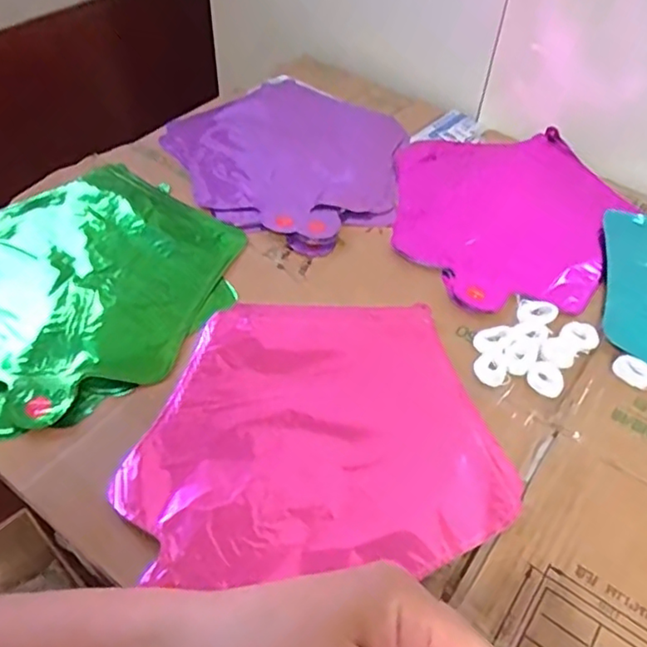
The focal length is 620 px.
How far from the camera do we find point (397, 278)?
512mm

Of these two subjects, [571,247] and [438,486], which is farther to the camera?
[571,247]

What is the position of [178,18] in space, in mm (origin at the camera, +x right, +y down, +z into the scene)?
(-258, -542, 1097)

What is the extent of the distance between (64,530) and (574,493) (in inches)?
12.28

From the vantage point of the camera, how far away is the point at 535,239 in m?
0.554

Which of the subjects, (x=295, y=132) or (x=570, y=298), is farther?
(x=295, y=132)

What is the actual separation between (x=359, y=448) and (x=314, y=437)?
3.0 cm

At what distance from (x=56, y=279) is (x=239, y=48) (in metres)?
0.717

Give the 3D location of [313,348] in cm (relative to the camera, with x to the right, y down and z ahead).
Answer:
(-0.8, 1.8, 45.3)

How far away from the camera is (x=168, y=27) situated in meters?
1.102

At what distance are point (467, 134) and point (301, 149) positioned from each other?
0.195 meters

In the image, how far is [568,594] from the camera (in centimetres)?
34.9

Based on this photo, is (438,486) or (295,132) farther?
(295,132)

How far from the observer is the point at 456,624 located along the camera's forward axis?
0.220m

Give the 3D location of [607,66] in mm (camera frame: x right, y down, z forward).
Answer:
(293, -265, 637)

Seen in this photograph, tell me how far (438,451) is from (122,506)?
7.81 inches

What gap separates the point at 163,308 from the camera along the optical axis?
0.477m

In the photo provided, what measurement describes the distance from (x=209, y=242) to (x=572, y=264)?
314 mm

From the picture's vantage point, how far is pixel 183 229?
0.538 meters

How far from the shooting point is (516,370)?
0.446 meters

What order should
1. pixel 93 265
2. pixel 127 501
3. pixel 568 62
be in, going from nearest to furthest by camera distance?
pixel 127 501 → pixel 93 265 → pixel 568 62

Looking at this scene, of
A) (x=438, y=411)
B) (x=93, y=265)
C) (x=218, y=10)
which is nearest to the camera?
(x=438, y=411)

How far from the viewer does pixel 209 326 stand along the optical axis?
465 mm
